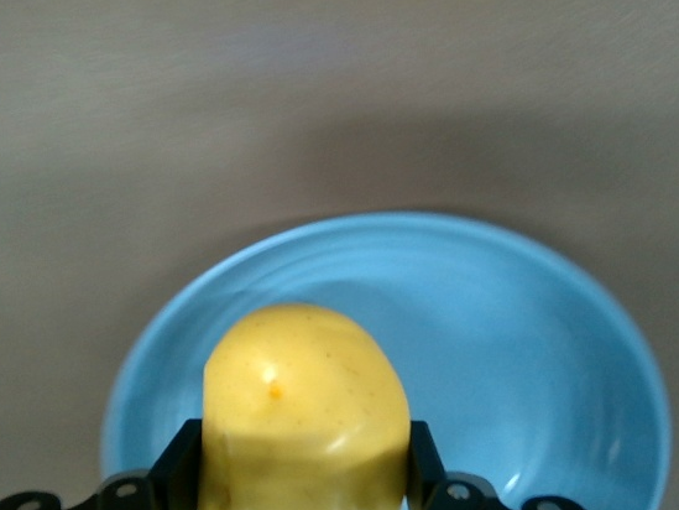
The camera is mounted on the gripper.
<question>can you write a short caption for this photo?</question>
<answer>a gripper holds a smooth yellow object over a blue plate.</answer>
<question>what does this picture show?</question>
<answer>it shows a shiny yellow, rounded object between two black gripper fingers, with a blue dish beneath it on a plain greyish-brown surface.</answer>
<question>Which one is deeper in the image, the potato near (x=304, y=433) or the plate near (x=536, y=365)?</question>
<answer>the plate</answer>
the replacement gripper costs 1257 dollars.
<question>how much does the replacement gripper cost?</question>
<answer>it costs 1257 dollars.</answer>
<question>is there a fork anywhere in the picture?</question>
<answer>no, there's no fork in view.</answer>
